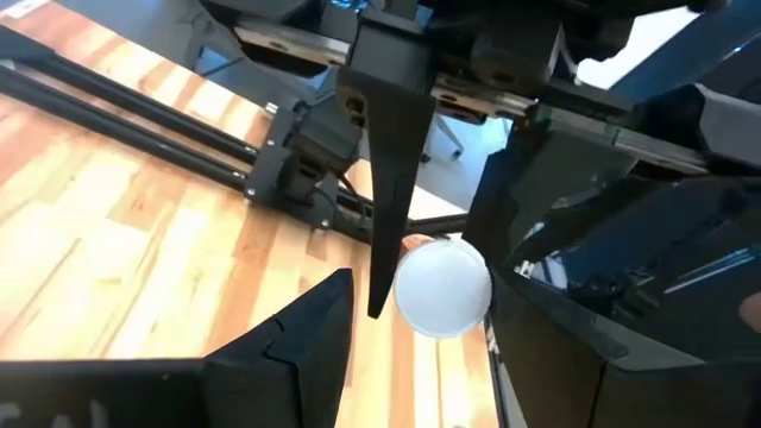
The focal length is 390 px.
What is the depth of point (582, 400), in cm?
6.4
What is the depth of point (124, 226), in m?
0.41
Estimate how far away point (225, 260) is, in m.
0.45
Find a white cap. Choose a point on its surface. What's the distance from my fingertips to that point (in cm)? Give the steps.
Where the fingertips would meet: at (420, 285), depth ≈ 11.0 cm
White cap: at (442, 284), depth ≈ 10.8 cm
Ahead = object depth − fingertip depth = 10.8 − 11.0 = -0.2 cm
Right of the fingertips ≈ 0.6 cm
Down from the fingertips ≈ 0.0 cm
Straight-line distance = √(ahead² + right² + down²) = √((-0.2)² + 0.6² + 0.0²) = 0.6 cm
